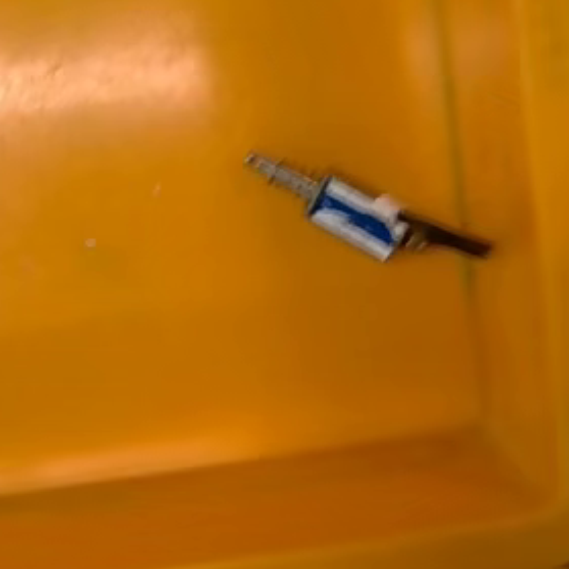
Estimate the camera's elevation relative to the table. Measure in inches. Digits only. 10.2
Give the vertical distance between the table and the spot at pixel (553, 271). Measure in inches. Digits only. 2.6
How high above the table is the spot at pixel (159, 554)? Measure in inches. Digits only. 2.1
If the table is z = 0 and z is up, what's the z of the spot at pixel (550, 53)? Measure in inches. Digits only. 2.6
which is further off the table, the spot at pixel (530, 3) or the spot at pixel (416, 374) spot at pixel (530, 3)
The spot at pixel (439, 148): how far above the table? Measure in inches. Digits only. 0.0
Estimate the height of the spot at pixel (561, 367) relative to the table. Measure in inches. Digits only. 2.6
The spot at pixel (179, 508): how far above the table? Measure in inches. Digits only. 0.8
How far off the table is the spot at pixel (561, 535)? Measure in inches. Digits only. 2.6
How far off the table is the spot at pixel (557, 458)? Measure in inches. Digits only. 2.5
